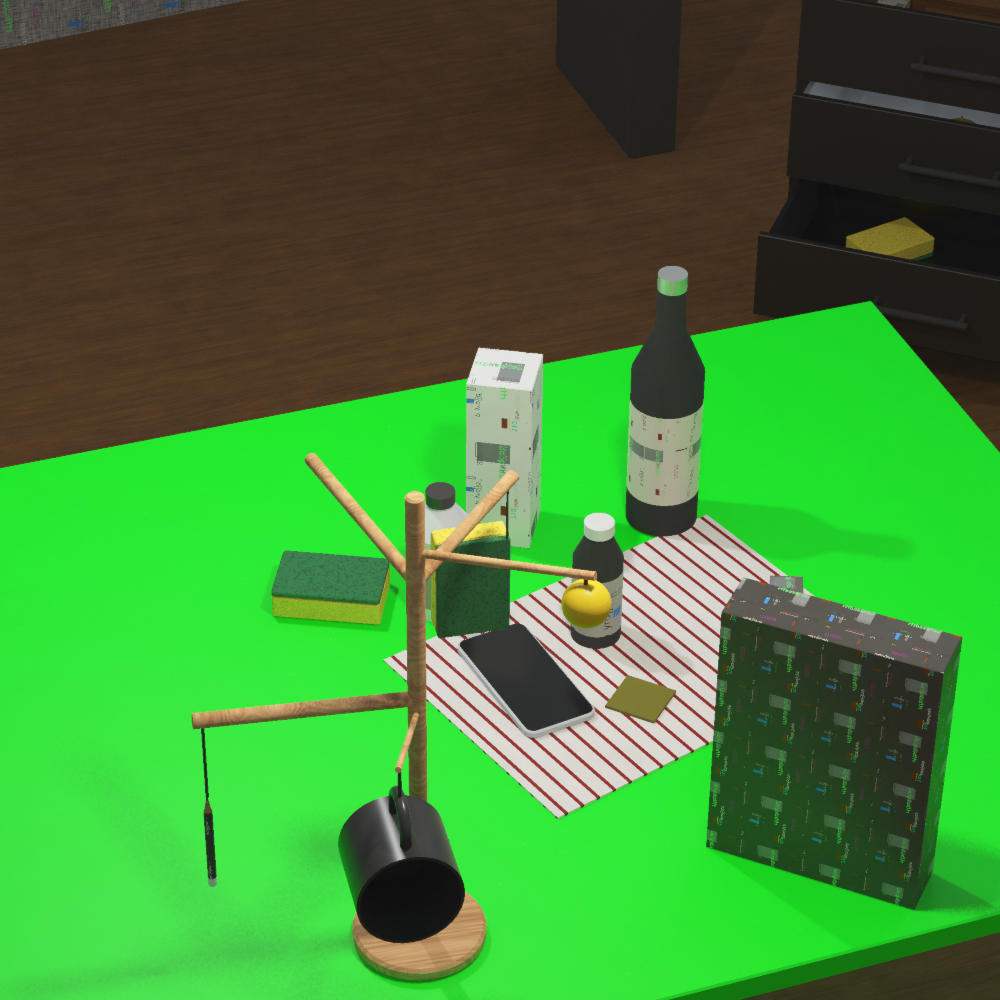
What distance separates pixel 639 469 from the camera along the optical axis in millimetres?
3096

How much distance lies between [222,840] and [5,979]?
25.2cm

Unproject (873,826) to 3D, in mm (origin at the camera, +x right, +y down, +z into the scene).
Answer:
(332, 291, 2652)

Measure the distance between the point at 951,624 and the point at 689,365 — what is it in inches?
14.71

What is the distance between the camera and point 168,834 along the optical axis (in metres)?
2.761

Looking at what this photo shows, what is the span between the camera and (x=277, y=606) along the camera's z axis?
3.014 meters

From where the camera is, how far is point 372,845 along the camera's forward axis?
2.412m

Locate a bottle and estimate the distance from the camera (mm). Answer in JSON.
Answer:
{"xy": [610, 574], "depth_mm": 2930}

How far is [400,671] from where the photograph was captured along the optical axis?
9.681 ft

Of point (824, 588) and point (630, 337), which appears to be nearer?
point (824, 588)

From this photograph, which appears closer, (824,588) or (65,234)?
(824,588)

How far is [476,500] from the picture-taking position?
3095 millimetres

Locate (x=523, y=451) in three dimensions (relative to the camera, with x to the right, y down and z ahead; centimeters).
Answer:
(2.4, -5.0, 304.8)

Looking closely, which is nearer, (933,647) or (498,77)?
(933,647)

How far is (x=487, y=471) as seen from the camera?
3071 mm

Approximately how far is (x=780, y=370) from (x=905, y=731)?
0.890 metres

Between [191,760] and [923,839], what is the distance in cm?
70.3

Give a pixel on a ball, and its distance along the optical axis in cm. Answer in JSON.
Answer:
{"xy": [586, 604], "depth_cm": 234.3}

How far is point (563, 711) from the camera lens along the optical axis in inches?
113.81
